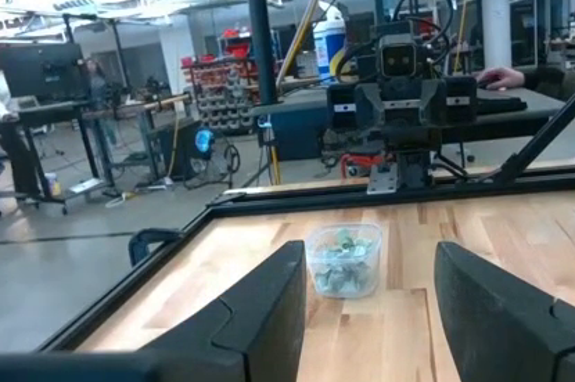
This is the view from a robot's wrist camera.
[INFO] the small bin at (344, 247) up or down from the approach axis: down
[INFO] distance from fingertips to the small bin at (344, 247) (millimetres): 363
